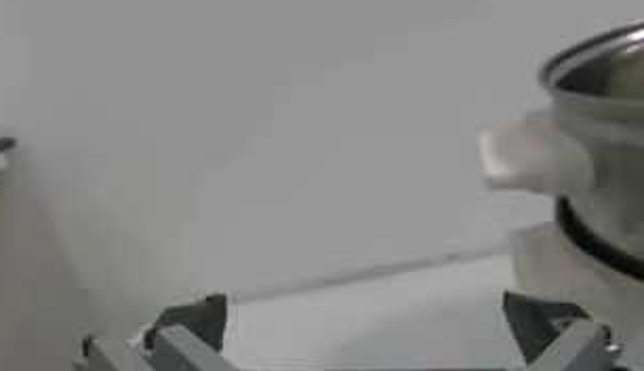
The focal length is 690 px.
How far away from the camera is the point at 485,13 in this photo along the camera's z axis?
2.040 ft

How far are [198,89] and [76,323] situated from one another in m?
0.298

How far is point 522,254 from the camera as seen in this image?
1.177 feet

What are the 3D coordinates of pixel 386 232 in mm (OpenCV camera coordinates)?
(64, 46, 694)

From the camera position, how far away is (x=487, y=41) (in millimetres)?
629

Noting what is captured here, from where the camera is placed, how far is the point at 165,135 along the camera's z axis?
2.270ft

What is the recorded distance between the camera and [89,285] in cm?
74.9

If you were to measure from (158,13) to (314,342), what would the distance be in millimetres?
339

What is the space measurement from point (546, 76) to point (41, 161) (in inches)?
21.60

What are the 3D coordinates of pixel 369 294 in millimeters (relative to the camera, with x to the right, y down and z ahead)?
(45, 102, 666)

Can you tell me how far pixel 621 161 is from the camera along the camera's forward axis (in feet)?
0.872

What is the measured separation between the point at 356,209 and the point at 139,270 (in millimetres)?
240

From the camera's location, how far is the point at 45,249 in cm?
74.4

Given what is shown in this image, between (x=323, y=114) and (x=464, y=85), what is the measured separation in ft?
0.449

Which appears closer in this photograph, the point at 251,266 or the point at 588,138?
the point at 588,138

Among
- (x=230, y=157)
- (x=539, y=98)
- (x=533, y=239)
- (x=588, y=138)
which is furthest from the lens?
(x=230, y=157)

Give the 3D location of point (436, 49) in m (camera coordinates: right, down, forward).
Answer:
(0.107, -0.127, 0.636)

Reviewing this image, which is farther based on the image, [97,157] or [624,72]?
[97,157]

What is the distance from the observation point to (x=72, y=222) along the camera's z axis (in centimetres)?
73.1

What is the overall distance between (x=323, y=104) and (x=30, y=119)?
301mm

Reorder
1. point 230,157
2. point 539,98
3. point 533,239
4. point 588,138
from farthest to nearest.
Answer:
point 230,157, point 539,98, point 533,239, point 588,138

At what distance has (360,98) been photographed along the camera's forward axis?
65.8cm

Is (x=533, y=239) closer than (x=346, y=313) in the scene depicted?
Yes
